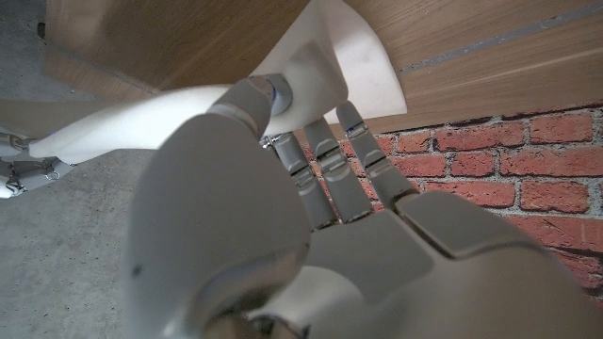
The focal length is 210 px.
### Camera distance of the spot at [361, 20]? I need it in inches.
13.0 in, roughly.

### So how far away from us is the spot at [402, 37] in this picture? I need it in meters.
The camera is 0.353 m from the spot at [402, 37].

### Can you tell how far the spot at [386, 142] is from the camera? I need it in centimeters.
Approximately 68.9 cm.

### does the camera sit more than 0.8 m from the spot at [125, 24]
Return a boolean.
False

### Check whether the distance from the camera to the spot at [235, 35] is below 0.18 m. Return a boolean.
False

